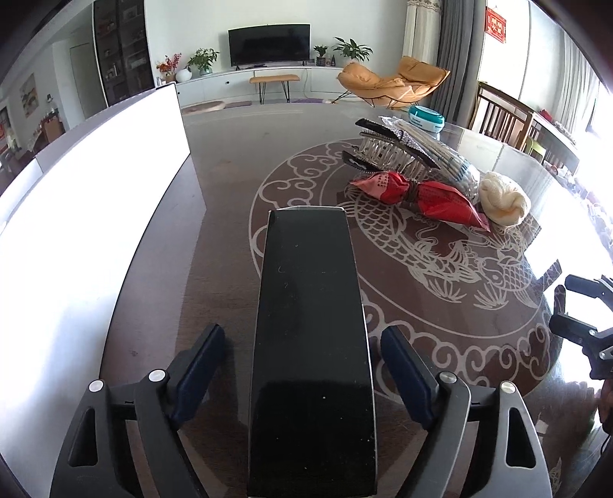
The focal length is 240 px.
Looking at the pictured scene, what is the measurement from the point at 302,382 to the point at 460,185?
247 mm

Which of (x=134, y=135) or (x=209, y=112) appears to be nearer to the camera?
(x=134, y=135)

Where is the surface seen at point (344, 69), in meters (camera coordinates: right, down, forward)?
(0.404, -1.783, 1.568)

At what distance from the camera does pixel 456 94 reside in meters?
1.668

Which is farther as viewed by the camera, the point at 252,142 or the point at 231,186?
the point at 252,142

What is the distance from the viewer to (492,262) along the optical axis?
0.156 meters

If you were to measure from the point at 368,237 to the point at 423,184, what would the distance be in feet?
0.226

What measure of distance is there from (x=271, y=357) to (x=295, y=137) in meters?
0.290

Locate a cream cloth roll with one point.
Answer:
(504, 203)

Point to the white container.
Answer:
(88,215)

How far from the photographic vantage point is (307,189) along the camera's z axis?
205 millimetres

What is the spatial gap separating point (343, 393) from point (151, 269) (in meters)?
0.155

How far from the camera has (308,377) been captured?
0.228 ft

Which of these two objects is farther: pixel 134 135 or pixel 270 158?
pixel 270 158

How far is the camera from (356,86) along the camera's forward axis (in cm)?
146.4

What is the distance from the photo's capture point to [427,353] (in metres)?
0.116

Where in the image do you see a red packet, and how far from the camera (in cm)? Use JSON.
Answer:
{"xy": [422, 197], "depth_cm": 17.2}

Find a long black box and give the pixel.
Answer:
(310, 337)

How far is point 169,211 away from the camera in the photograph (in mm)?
191

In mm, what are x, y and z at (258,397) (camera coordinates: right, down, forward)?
(-13, 41, 66)

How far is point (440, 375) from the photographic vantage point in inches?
2.63
